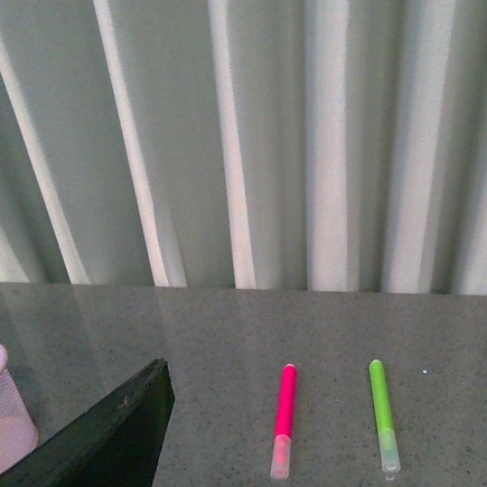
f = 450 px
Please give the horizontal and the vertical move that line up the jaws with the pink pen. Answer in a sentence. Answer: Go 3.3 cm left and 26.3 cm down.
How much further along its pointing direction must the tool tip go to reach the level of the pink pen? Tell me briefly. Answer: 24.4 cm in the pointing direction.
